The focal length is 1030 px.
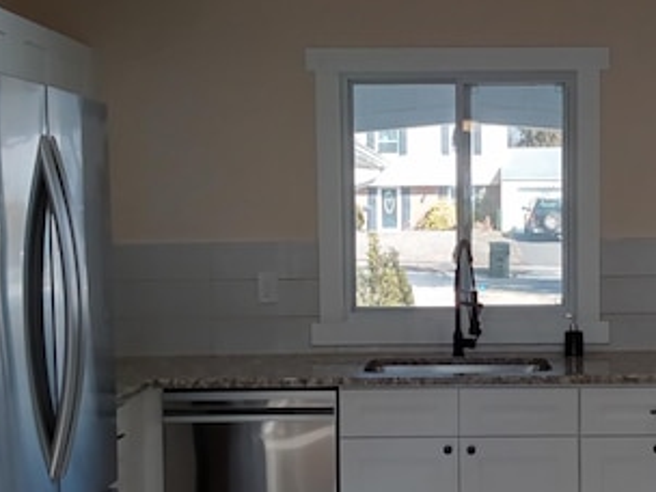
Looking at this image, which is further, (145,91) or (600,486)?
(145,91)

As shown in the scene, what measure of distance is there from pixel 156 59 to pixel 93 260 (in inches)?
67.0

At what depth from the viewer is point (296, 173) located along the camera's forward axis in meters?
4.18

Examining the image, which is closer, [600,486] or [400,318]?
[600,486]

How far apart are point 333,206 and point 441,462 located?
45.6 inches

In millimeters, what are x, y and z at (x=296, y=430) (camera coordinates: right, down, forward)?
(-106, 638, 3579)

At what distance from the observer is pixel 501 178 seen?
414 centimetres

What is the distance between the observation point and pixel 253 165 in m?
4.20

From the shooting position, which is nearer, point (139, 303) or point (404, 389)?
point (404, 389)

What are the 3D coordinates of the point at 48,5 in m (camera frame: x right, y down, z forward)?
(-1.09, -0.95, 4.28)

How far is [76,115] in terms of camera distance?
263 centimetres

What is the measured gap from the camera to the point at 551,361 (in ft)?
12.5

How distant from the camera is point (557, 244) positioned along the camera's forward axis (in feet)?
13.5

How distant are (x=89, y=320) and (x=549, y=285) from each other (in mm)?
2094

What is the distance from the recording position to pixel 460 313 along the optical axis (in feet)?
13.2

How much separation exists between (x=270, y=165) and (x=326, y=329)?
27.3 inches

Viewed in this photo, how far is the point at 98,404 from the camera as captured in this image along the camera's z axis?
2711 mm

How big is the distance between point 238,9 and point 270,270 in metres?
1.04

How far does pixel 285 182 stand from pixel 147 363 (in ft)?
2.91

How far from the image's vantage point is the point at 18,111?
2.33 meters

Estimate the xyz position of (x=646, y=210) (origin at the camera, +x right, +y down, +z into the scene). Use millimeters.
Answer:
(1266, -144, 4008)
